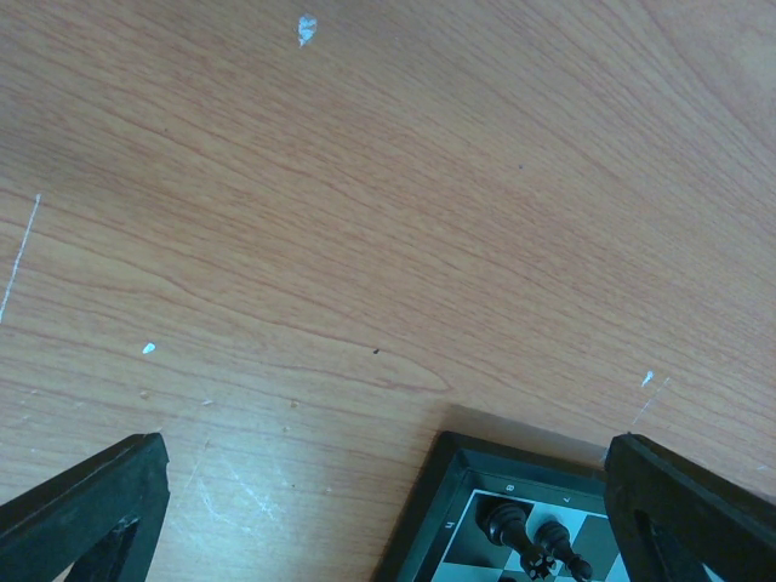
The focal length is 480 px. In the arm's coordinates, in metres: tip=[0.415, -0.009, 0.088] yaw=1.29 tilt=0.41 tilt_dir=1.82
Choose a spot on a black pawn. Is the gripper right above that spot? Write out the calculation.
Black pawn: pixel (553, 536)
Spot straight below the gripper: (311, 347)
Offset right in the picture ≈ 0.093 m
Offset up in the picture ≈ -0.088 m
Picture right, in the arm's axes = (cos(yaw), sin(yaw)) = (cos(1.29), sin(1.29)) = (0.277, 0.961)
Picture up, in the arm's axes = (-sin(yaw), cos(yaw)) = (-0.961, 0.277)
Move = offset right * picture right + offset up * picture up = 0.093 * (0.277, 0.961) + (-0.088) * (-0.961, 0.277) = (0.110, 0.065) m
Target = tip + move = (0.415, -0.009) + (0.110, 0.065) = (0.525, 0.056) m
Length of the move = sqrt(0.110^2 + 0.065^2) = 0.128 m
Lined up (within 0.02 m)? 0.128 >= 0.02, so no
